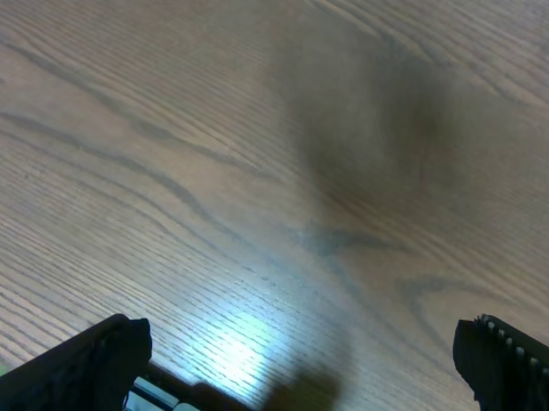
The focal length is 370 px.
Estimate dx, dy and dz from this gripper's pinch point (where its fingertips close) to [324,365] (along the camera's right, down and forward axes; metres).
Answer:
(0.038, 0.109, 0.231)

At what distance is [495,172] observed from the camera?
13.37 inches

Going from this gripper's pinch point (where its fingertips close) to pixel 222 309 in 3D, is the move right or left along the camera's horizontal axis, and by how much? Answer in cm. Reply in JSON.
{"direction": "left", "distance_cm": 5.3}

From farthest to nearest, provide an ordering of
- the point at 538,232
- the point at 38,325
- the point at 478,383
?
the point at 38,325 → the point at 538,232 → the point at 478,383

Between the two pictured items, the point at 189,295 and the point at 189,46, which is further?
the point at 189,46

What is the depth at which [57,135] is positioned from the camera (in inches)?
14.96

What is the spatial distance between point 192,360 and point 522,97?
403mm

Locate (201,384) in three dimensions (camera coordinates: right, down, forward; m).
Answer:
(-0.064, 0.158, 0.333)

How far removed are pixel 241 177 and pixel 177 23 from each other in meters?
0.178

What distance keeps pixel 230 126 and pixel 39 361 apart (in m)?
0.315

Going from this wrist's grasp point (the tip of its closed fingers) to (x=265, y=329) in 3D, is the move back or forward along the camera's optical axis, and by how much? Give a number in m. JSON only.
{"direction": "forward", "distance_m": 0.240}

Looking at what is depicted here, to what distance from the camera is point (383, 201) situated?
344mm

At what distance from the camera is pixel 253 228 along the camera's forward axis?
350 millimetres

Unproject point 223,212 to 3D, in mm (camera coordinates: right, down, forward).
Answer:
(-47, 7, 354)

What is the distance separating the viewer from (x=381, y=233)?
34.0 cm

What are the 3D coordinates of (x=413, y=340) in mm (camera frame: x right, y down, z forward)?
(125, 122, 323)

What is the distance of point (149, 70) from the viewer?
38.3 centimetres

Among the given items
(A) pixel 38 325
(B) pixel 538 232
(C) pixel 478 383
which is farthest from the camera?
(A) pixel 38 325

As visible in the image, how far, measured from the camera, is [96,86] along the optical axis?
0.385 metres

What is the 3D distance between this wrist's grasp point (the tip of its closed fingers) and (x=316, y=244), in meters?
0.250

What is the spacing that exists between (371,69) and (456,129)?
0.341ft

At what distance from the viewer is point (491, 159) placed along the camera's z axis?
342 millimetres

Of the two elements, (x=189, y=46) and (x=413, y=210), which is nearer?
(x=413, y=210)

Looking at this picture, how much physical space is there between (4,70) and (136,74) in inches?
5.34

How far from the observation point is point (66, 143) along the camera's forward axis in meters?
0.378

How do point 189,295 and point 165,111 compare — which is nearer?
point 189,295

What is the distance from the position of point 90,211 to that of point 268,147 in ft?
0.585
